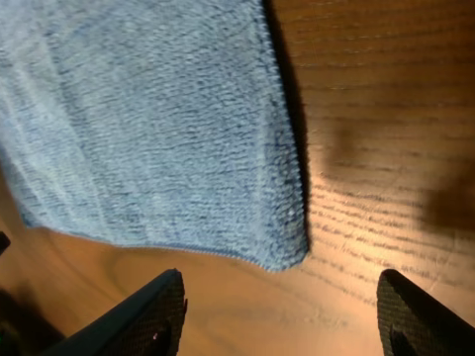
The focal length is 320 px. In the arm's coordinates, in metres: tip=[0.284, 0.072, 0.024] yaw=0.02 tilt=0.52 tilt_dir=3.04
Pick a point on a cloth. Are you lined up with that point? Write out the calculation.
Cloth: at (125, 89)
Spot straight below the gripper: (326, 234)
Gap right in the picture ≈ -0.110 m
Gap up in the picture ≈ 0.050 m
Picture right, in the arm's axes = (cos(yaw), sin(yaw)) = (cos(0.02), sin(0.02)) = (1.000, 0.020)
Picture up, in the arm's axes = (-sin(yaw), cos(yaw)) = (-0.020, 1.000)
Move = gap right × picture right + gap up × picture up = -0.110 × (1.000, 0.020) + 0.050 × (-0.020, 1.000) = (-0.111, 0.048) m
Goal = tip + move = (0.284, 0.072) + (-0.111, 0.048) = (0.173, 0.120) m
Distance to move = √((-0.111)² + 0.048²) = 0.121 m
Lined up (within 0.02 m)? 0.121 ≥ 0.02, so no
